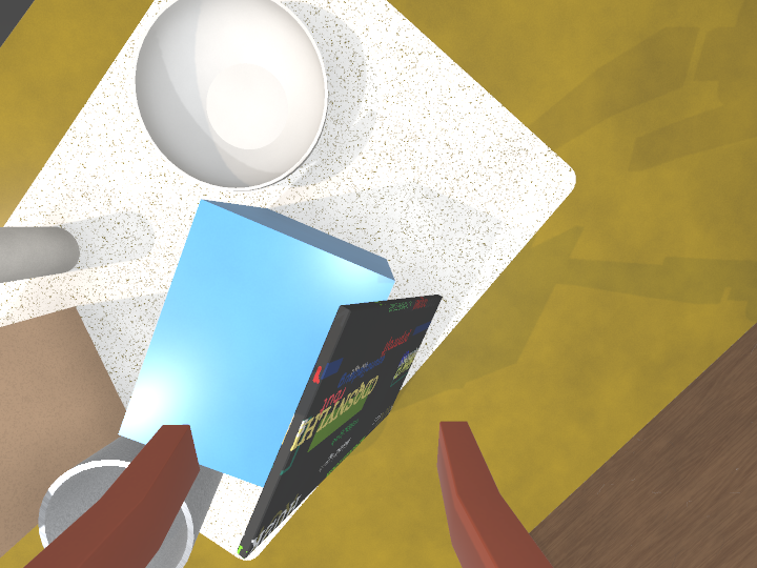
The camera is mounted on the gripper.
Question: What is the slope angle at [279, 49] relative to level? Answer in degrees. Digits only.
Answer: 31

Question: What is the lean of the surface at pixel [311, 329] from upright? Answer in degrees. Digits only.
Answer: 90

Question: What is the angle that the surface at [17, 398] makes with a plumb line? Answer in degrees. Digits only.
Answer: 0

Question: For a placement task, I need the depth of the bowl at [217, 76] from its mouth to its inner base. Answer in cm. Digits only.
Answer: 3

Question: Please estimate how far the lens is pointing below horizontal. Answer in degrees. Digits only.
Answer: 81

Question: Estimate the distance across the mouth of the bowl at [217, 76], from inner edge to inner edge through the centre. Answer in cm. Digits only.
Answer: 11

